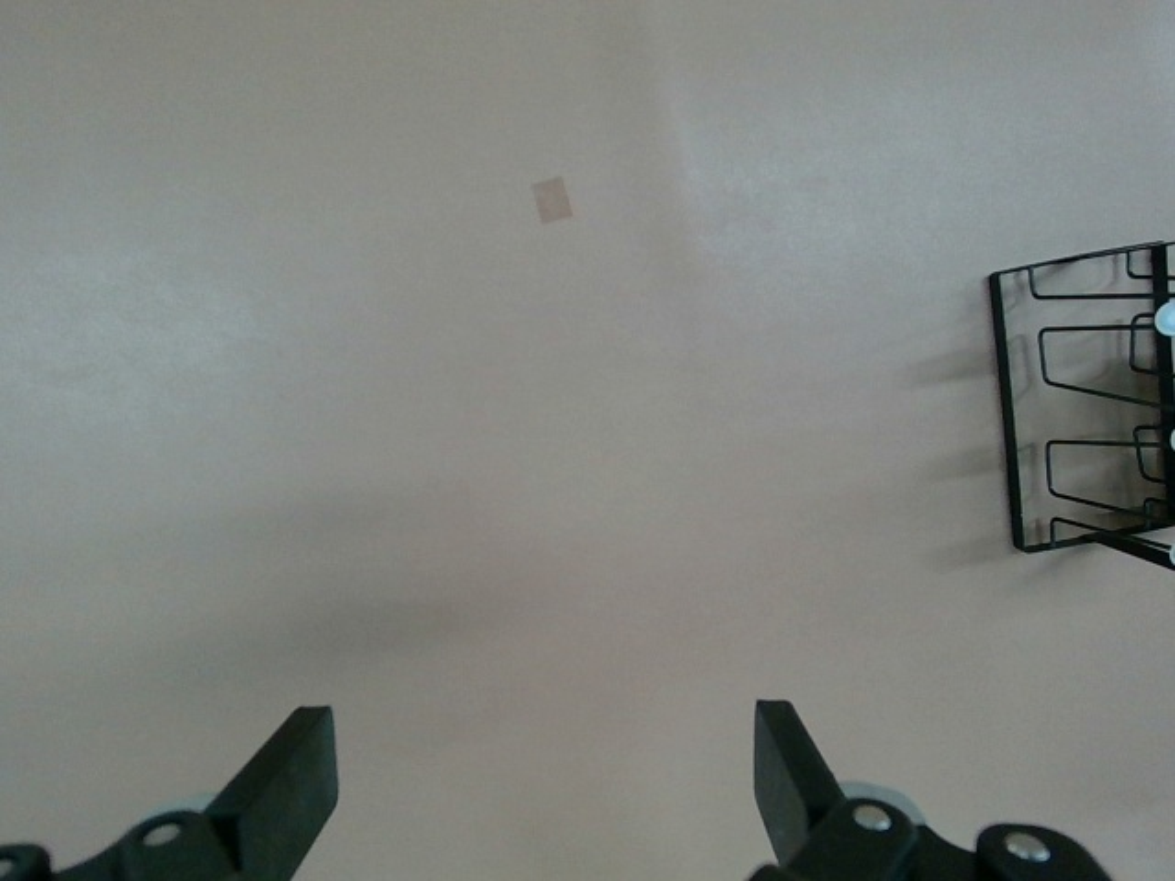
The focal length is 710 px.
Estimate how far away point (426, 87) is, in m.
0.512
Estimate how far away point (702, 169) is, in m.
0.526
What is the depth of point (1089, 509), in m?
0.571
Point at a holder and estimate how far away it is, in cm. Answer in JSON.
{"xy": [1085, 415], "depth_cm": 56.1}
